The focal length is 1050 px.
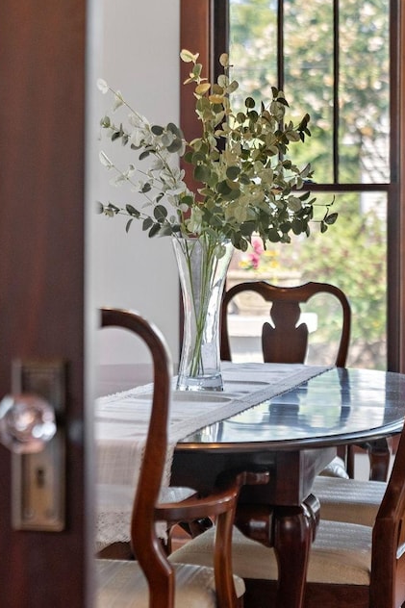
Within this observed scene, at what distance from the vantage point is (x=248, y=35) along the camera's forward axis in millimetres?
4624

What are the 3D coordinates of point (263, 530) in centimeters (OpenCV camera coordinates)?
(13, 49, 227)

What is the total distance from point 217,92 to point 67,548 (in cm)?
199

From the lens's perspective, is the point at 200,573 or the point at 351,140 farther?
the point at 351,140

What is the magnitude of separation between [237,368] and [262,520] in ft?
3.65

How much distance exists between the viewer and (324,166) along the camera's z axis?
4593 millimetres

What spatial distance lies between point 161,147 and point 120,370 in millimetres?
942

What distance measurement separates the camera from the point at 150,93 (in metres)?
4.69

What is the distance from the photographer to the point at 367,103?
14.9ft

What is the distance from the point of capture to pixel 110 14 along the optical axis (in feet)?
15.4

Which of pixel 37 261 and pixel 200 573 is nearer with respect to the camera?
pixel 37 261

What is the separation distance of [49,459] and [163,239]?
356 cm

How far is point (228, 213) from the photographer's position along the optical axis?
8.87ft

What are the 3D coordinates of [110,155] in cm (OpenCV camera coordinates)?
(-41, -67, 472)

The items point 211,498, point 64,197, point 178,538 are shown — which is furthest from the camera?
point 178,538

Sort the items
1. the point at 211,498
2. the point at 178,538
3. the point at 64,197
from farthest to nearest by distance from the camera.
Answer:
the point at 178,538, the point at 211,498, the point at 64,197

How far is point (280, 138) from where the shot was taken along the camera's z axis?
2733 millimetres

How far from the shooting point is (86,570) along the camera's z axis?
1.11 meters

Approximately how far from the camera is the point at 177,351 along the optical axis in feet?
15.5

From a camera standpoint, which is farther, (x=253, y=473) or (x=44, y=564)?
(x=253, y=473)

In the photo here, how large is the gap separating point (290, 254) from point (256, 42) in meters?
0.95

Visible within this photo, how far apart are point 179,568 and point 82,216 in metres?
1.32

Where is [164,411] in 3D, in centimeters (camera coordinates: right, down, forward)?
(-6, 19, 182)
